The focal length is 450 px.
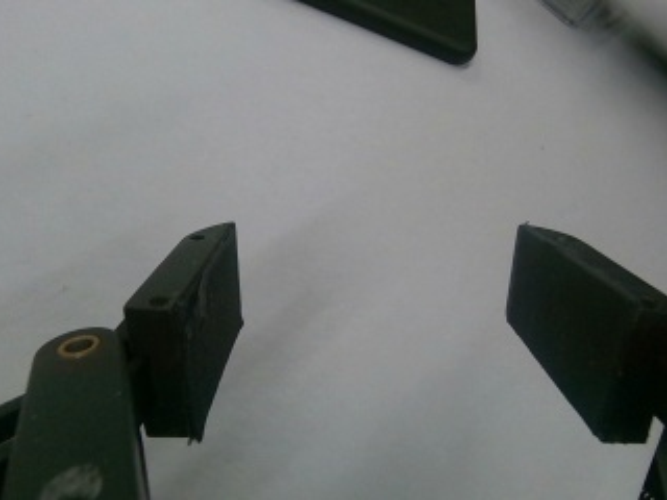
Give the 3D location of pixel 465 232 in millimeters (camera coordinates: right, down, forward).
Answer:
(58, -8, 200)

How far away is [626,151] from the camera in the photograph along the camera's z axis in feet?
0.89

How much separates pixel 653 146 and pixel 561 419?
20.5 cm

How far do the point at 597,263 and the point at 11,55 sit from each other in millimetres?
200

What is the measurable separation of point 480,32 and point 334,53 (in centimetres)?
10.9

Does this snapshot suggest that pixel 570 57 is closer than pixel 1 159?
No

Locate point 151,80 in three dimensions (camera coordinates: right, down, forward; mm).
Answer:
(-73, -68, 180)

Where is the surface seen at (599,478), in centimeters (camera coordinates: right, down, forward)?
(9.9, 8.5, 16.8)

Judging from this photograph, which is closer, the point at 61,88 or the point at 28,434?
the point at 28,434

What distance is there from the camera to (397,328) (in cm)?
16.8

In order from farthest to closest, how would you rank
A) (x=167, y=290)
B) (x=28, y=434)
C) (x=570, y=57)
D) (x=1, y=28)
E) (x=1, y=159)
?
(x=570, y=57), (x=1, y=28), (x=1, y=159), (x=167, y=290), (x=28, y=434)

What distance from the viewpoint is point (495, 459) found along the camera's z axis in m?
0.16

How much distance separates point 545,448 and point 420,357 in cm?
5.7

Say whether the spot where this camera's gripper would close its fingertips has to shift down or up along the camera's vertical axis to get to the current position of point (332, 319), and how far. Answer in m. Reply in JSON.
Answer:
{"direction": "down", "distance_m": 0.023}

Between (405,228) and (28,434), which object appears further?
(405,228)

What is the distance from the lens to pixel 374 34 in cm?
24.0

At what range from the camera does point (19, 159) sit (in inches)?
5.84

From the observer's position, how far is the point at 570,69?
0.952ft

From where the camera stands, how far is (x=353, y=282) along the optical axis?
6.69 inches

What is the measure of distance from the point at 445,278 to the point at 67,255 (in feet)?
0.45

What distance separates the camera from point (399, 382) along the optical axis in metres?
0.16

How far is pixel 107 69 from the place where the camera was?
0.574 ft

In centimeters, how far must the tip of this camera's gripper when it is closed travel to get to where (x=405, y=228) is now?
8.1

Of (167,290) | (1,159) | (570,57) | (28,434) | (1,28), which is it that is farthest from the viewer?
(570,57)

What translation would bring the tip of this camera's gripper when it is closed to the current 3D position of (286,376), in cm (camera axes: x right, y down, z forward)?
(-2.4, 3.9, 3.5)

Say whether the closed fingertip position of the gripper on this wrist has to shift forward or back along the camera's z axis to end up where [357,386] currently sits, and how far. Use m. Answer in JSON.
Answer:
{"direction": "forward", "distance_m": 0.041}

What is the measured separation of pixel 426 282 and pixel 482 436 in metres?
0.06
